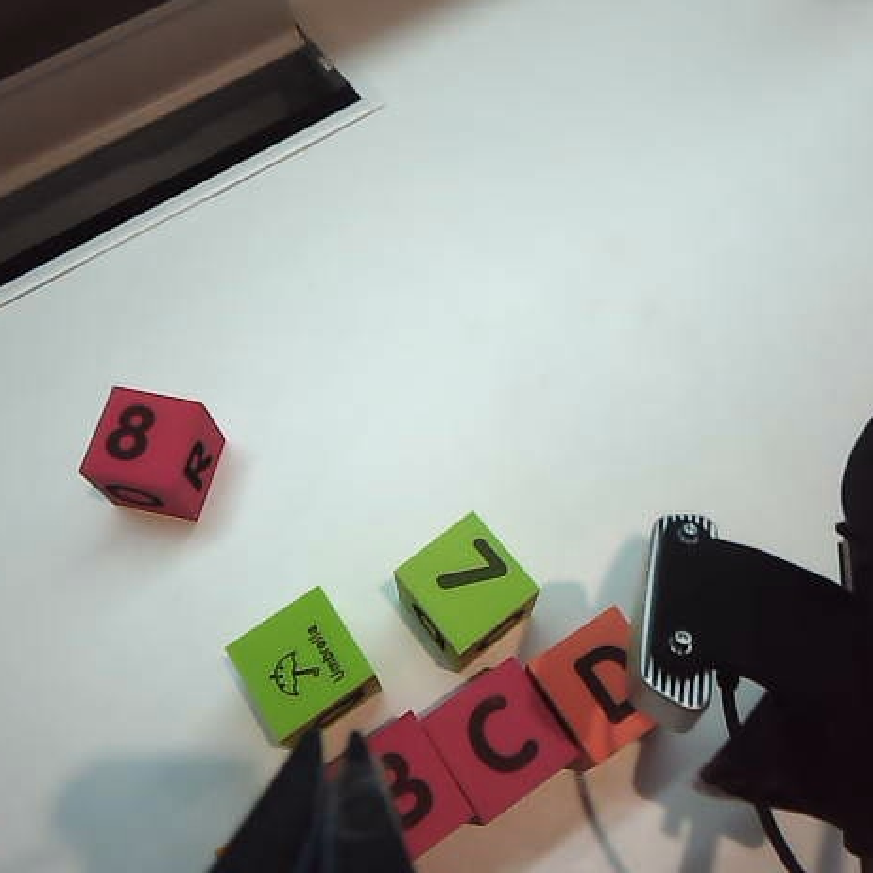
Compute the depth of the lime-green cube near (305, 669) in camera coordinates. Somewhere near 0.39 m.
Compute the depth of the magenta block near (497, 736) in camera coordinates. Somewhere near 0.38 m.
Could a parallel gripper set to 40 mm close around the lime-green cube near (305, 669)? no
